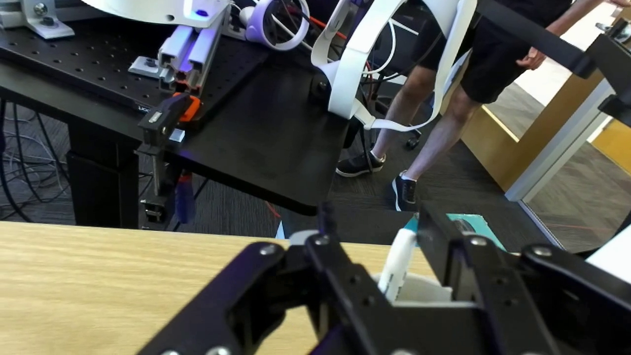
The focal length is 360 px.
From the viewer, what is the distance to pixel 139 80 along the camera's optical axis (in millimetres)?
405

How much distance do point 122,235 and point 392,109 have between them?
1.435m

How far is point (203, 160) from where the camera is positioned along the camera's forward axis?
35.7cm

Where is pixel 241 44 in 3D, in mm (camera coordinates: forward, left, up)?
(568, 115, 212)

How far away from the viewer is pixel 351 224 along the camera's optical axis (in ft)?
2.212

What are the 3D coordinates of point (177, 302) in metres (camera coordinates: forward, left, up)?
(0.247, 0.094, -0.085)

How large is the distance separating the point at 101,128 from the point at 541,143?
80.24 inches

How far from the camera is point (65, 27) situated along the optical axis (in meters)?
0.426

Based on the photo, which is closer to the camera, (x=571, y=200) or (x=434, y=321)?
(x=434, y=321)

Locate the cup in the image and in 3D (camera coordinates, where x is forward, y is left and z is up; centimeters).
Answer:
(422, 290), at (19.3, -5.7, -5.9)

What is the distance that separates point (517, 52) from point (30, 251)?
4.527 feet

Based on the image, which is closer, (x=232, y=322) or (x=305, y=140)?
(x=232, y=322)

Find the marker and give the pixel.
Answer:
[398,262]

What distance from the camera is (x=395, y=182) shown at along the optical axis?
1729 mm

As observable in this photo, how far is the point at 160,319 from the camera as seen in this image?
0.774 ft

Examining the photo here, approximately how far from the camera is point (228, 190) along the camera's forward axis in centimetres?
139.4

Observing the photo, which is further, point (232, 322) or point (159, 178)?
point (159, 178)

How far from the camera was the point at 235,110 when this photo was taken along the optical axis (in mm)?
443

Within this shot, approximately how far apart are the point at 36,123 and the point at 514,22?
1.614 metres
